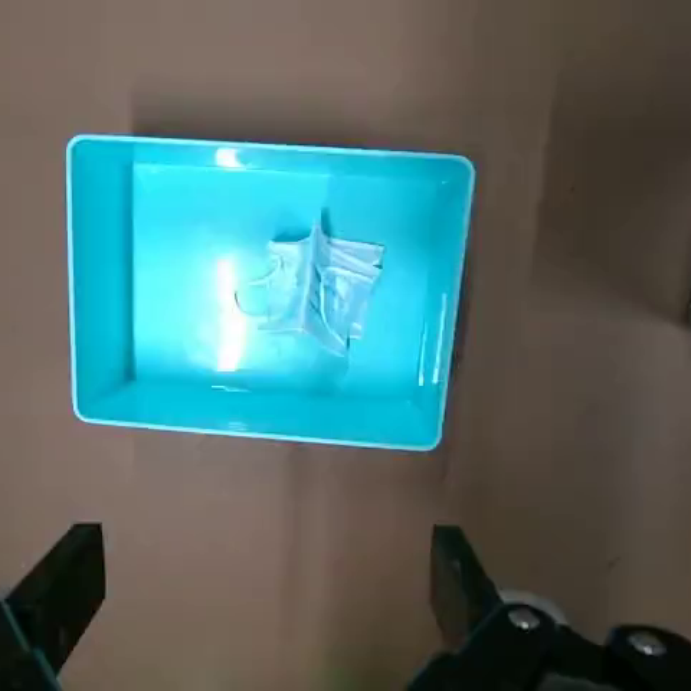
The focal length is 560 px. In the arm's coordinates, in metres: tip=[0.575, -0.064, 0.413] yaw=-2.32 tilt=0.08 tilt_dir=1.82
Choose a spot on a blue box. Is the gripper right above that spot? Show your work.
Blue box: at (268, 431)
Where the gripper would land: (317, 326)
Offset right in the image ≈ -0.040 m
Offset up in the image ≈ -0.081 m
Image right, in the arm's axes = (cos(yaw), sin(yaw)) = (cos(-2.32), sin(-2.32)) = (-0.681, -0.732)
Image up, in the arm's axes = (-sin(yaw), cos(yaw)) = (0.732, -0.681)
Move = offset right × image right + offset up × image up = -0.040 × (-0.681, -0.732) + (-0.081) × (0.732, -0.681) = (-0.032, 0.084) m
New position = tip + move = (0.575, -0.064) + (-0.032, 0.084) = (0.543, 0.020) m
Length of the move = √((-0.032)² + 0.084²) = 0.090 m
Lined up (within 0.02 m)? 0.090 ≥ 0.02, so no
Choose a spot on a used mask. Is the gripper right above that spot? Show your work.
Used mask: at (313, 288)
Where the gripper would land: (317, 326)
Offset right in the image ≈ -0.004 m
Offset up in the image ≈ 0.038 m
Image right, in the arm's axes = (cos(yaw), sin(yaw)) = (cos(-2.32), sin(-2.32)) = (-0.681, -0.732)
Image up, in the arm's axes = (-sin(yaw), cos(yaw)) = (0.732, -0.681)
Move = offset right × image right + offset up × image up = -0.004 × (-0.681, -0.732) + 0.038 × (0.732, -0.681) = (0.031, -0.023) m
New position = tip + move = (0.575, -0.064) + (0.031, -0.023) = (0.606, -0.087) m
Length of the move = √(0.031² + (-0.023)²) = 0.039 m
Lined up (within 0.02 m)? 0.039 ≥ 0.02, so no
